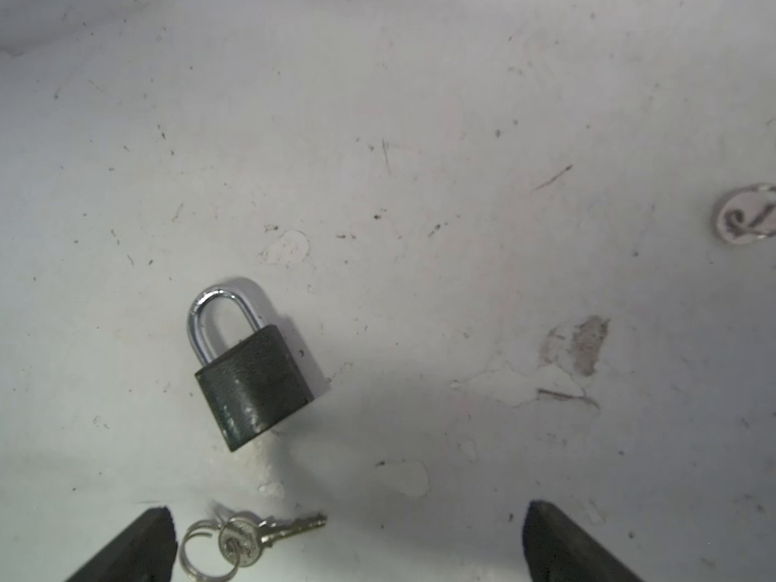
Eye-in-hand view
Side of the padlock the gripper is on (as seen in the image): right
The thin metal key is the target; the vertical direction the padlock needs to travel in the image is down.
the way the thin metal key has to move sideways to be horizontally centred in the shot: right.
